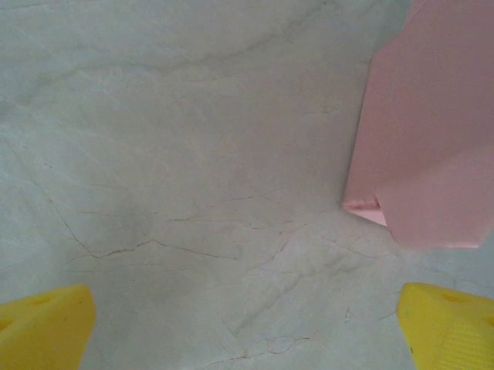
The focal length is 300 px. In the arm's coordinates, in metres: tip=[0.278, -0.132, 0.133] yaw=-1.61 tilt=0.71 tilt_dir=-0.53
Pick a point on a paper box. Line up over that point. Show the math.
Paper box: at (424, 131)
Where the gripper would land: (178, 266)
Gap right in the picture ≈ 0.124 m
Gap up in the picture ≈ 0.078 m
Picture right, in the arm's axes = (cos(yaw), sin(yaw)) = (cos(-1.61), sin(-1.61)) = (-0.039, -0.999)
Picture up, in the arm's axes = (-sin(yaw), cos(yaw)) = (0.999, -0.039)
Move = gap right × picture right + gap up × picture up = 0.124 × (-0.039, -0.999) + 0.078 × (0.999, -0.039) = (0.073, -0.127) m
New position = tip + move = (0.278, -0.132) + (0.073, -0.127) = (0.351, -0.259) m
Distance to move = √(0.073² + (-0.127)²) = 0.146 m
Lined up before the move (within 0.02 m)? 0.146 ≥ 0.02, so no
